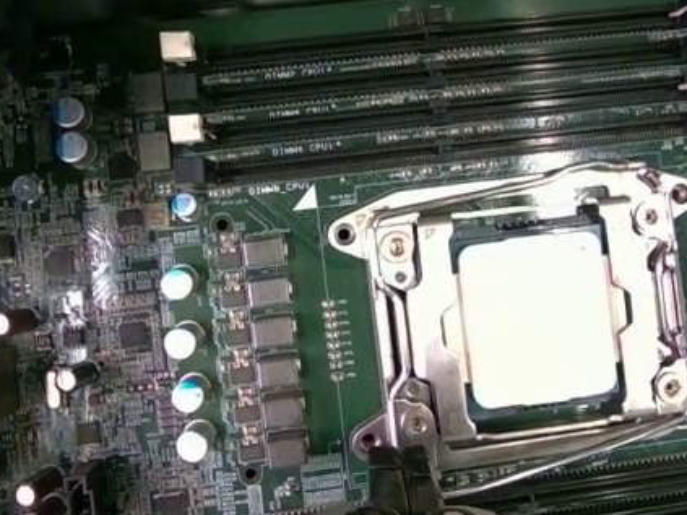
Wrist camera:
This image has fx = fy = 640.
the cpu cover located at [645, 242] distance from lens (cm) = 17
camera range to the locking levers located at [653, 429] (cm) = 18
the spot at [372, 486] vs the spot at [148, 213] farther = spot at [148, 213]
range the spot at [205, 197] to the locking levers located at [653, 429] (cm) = 14
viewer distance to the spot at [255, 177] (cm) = 17
